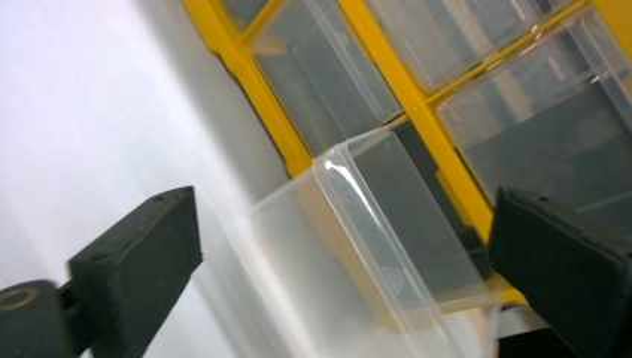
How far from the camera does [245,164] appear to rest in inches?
9.27

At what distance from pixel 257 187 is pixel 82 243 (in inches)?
4.38

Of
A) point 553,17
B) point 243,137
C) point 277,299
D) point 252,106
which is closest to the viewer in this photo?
point 553,17

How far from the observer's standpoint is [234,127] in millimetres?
244

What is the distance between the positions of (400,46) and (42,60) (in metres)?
0.198

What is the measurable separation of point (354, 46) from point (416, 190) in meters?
0.098

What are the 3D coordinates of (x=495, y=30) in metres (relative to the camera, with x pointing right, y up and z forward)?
(0.097, 0.080, 0.173)

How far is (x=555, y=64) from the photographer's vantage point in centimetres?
16.4

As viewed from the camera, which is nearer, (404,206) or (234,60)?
(404,206)

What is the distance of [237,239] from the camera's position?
0.665 ft

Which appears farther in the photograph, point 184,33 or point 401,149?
point 184,33

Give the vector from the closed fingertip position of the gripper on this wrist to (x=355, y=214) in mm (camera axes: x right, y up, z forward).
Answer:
(8, -8, 21)

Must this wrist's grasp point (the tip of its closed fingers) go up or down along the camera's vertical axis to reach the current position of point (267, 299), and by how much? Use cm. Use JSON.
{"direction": "down", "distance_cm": 6.7}

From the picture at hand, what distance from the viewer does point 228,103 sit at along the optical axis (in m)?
0.252

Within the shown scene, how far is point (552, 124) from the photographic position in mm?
171

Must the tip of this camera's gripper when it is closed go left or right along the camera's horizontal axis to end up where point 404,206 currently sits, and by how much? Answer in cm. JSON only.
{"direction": "right", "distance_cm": 4.9}

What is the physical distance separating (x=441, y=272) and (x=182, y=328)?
15.6 centimetres

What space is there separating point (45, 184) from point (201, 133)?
9.3cm

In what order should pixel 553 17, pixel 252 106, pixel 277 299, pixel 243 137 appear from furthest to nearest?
pixel 252 106, pixel 243 137, pixel 277 299, pixel 553 17

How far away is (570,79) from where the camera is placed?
0.534 ft

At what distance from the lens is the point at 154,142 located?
192mm

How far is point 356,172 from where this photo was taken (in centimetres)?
13.5

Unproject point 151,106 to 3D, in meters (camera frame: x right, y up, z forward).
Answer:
(-0.102, 0.045, 0.201)

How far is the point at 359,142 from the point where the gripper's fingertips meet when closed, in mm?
54

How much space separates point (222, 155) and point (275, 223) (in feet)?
0.195

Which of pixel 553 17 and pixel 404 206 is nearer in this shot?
pixel 553 17

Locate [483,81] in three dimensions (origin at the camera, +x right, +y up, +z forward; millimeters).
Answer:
(94, 55, 181)
